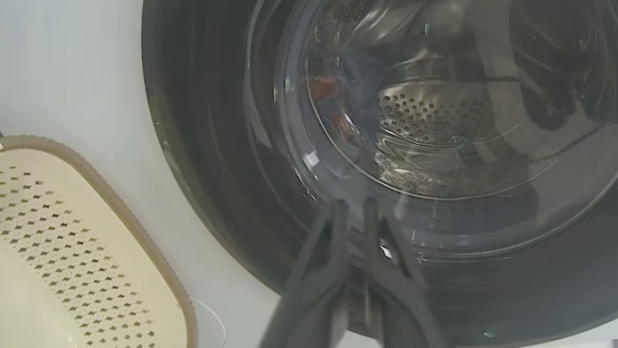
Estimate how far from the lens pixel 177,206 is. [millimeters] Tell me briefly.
Looking through the camera, pixel 177,206 is about 483 millimetres away.
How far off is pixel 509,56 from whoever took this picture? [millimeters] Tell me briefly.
Along the camera's viewing axis, pixel 509,56 is 363 millimetres out.
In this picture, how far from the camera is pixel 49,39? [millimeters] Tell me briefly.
The range from the camera to pixel 49,39 is 434 millimetres.
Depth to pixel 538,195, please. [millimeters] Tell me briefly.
The z-distance from the camera to pixel 538,195 is 399 millimetres.
